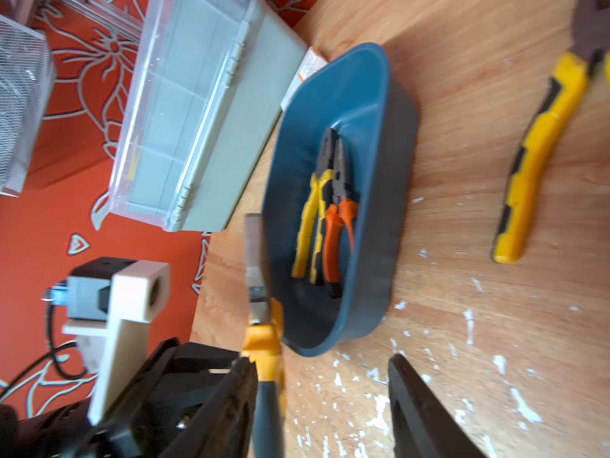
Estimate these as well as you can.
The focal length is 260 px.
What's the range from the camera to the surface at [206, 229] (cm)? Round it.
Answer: approximately 57 centimeters
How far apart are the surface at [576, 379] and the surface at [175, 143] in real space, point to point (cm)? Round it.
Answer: approximately 52 centimeters
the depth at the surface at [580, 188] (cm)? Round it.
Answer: approximately 13 centimeters
